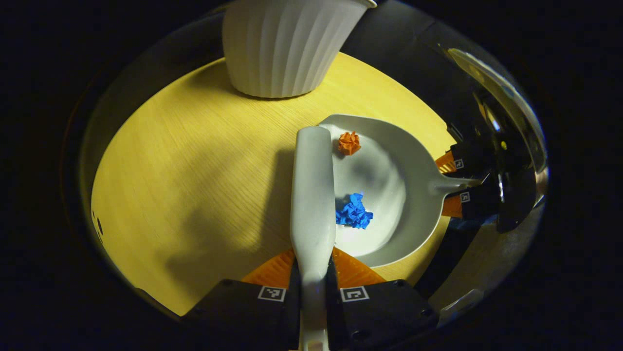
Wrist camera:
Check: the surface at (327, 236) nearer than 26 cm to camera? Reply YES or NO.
YES
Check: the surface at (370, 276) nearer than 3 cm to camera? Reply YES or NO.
NO
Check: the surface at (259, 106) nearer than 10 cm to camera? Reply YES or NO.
NO
